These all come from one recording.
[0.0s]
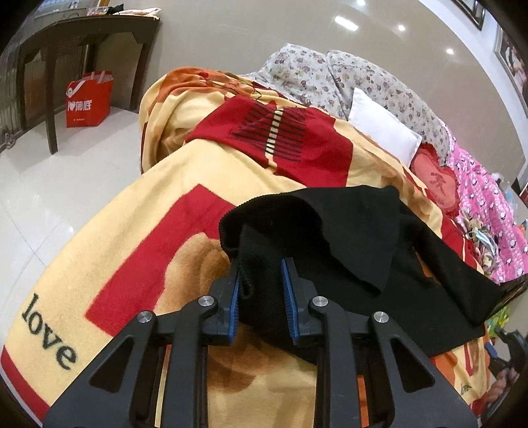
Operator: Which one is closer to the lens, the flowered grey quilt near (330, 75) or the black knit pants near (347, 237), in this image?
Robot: The black knit pants
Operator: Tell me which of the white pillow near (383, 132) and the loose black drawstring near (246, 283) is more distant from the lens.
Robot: The white pillow
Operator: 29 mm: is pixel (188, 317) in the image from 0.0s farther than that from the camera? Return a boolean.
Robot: True
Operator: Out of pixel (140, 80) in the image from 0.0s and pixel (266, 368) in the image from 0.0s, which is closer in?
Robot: Pixel (266, 368) in the image from 0.0s
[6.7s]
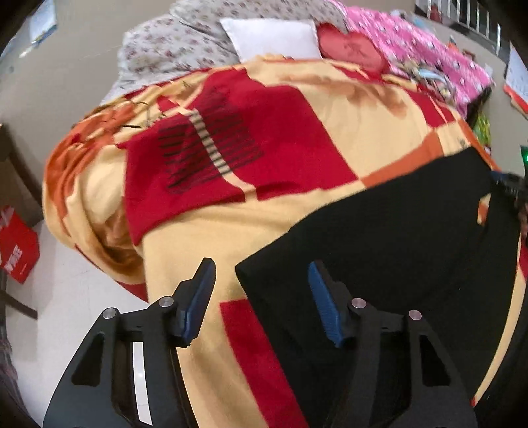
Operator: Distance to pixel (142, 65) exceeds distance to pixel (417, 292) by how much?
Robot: 381 mm
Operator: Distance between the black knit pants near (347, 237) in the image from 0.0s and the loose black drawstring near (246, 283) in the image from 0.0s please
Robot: 112 mm
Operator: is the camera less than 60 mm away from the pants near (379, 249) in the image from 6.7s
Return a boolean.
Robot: False
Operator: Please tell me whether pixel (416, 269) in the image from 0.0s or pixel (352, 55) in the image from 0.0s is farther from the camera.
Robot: Pixel (352, 55) in the image from 0.0s
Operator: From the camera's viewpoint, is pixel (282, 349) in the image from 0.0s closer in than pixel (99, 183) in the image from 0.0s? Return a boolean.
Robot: True
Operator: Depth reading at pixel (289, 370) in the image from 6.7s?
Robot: 97 mm
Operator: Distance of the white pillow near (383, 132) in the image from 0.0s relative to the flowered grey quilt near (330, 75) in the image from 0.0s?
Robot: 341 mm
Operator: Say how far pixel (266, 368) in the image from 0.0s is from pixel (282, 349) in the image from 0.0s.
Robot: 17 mm
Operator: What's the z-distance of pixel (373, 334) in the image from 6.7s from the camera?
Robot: 56 mm
